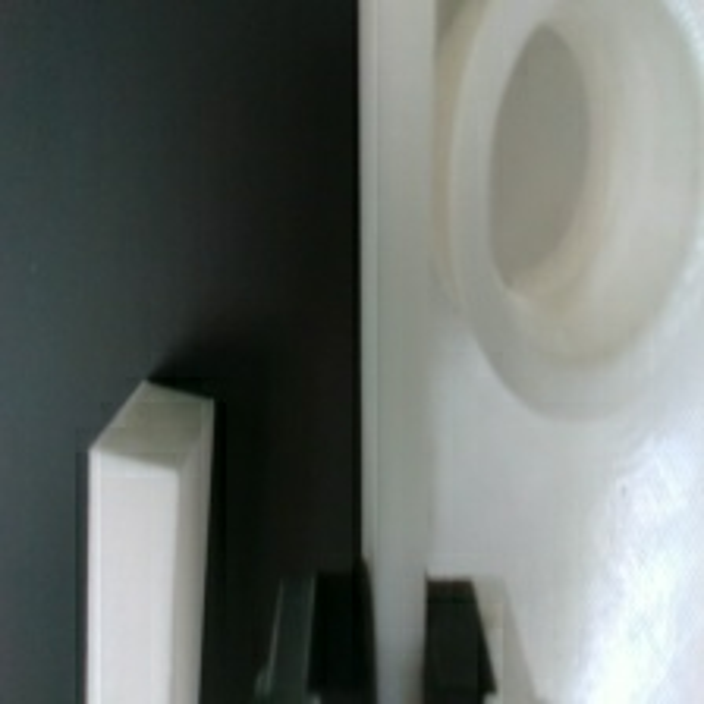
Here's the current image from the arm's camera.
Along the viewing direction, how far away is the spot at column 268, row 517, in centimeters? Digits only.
15.8
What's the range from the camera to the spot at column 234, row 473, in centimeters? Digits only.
15.6
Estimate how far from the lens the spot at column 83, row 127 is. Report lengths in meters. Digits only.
0.141
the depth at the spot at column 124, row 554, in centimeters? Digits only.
12.5
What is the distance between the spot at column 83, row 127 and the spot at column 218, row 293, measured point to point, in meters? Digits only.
0.045
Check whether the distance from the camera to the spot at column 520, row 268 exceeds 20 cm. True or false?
False
